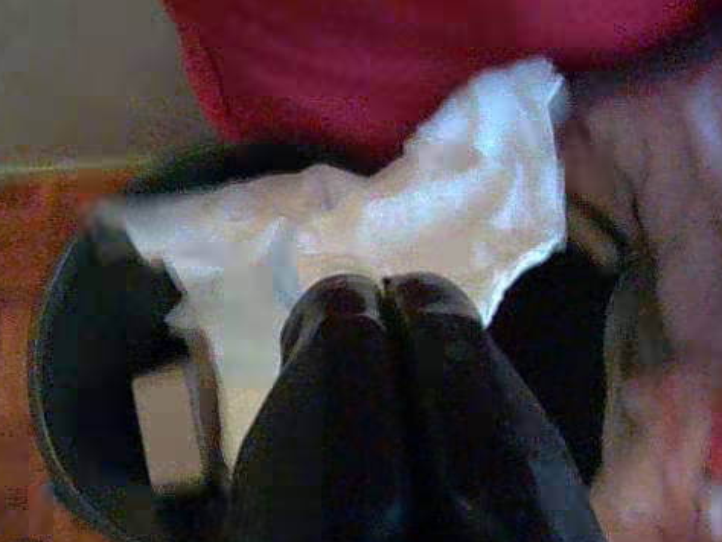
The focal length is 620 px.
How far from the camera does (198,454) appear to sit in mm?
455

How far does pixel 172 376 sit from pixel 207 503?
0.321 ft

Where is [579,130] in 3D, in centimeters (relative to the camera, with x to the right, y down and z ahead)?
(12.6, -8.1, 34.6)

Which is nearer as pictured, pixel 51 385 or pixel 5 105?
pixel 51 385

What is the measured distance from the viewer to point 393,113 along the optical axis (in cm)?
33.9

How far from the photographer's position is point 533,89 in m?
0.295

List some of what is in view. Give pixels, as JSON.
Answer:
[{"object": "crumpled white tissue", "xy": [386, 213]}, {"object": "black bin", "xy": [89, 404]}]

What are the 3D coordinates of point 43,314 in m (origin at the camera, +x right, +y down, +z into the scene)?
(-0.198, 0.027, 0.381)

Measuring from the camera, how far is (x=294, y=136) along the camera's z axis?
0.396 metres

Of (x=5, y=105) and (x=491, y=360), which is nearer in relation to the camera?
(x=491, y=360)

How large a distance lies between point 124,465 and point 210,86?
27.3cm

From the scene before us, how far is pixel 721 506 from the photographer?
26.3 cm

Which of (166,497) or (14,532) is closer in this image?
(166,497)

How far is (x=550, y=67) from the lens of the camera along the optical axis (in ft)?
0.958

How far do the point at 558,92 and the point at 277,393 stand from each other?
277mm

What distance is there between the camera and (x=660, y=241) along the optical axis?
34.0cm

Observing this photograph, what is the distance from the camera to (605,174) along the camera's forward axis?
35.6 centimetres

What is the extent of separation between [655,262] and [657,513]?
143mm
